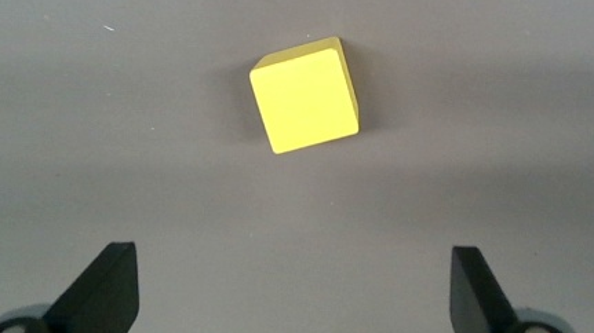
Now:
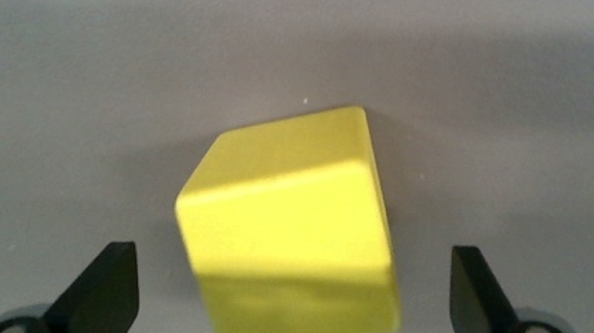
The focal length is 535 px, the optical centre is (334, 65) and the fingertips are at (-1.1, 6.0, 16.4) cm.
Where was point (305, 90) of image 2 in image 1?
[307, 29]
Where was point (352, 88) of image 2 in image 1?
[332, 27]
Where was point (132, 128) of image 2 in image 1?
[217, 57]
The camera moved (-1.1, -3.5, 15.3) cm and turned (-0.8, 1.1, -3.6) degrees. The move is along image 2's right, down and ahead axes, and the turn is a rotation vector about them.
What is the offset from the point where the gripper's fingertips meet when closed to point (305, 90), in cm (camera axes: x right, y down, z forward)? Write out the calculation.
Same point in image 1: (307, 29)
Lens distortion: small
Corrected for the turn = (307, 29) rotated by (0.8, -1.1, 3.6) degrees = (299, 19)
Disparity in y = 19 - 90 = -71 px
Pixels from centre = 19 - 65 = -46 px
Depth = (focal length × move down - pixels from centre × move ahead) / disparity = (535 × (-3.5) - (-46) × 15.3) / (-71) = (-1872.5 - (-703.8)) / (-71) = -1168.7 / (-71) = 16.5 cm
Right of the camera = (x - centre x) × depth / focal length = (305 - 334) × 16.5 / 535 = -0.9 cm
Down from the camera = (y - centre y) × depth / focal length = (90 - 65) × 16.5 / 535 = 0.8 cm
Offset = (right, down, depth) - fingertips = (-0.9, 0.8, 16.5) - (-1.1, 6.0, 16.4) = (0.2, -5.2, 0.1) cm
Between the fingers? no
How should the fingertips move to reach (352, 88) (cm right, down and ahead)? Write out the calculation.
Same point in image 1: (332, 27)
Lens distortion: small
Corrected for the turn = (332, 27) rotated by (0.8, -1.1, 3.6) degrees = (324, 19)
Disparity in y = 19 - 88 = -69 px
Pixels from centre = 19 - 65 = -46 px
Depth = (focal length × move down - pixels from centre × move ahead) / disparity = (535 × (-3.5) - (-46) × 15.3) / (-69) = (-1872.5 - (-703.8)) / (-69) = -1168.7 / (-69) = 16.9 cm
Right of the camera = (x - centre x) × depth / focal length = (352 - 334) × 16.9 / 535 = 0.6 cm
Down from the camera = (y - centre y) × depth / focal length = (88 - 65) × 16.9 / 535 = 0.7 cm
Offset = (right, down, depth) - fingertips = (0.6, 0.7, 16.9) - (-1.1, 6.0, 16.4) = (1.7, -5.3, 0.5) cm
Between the fingers? no
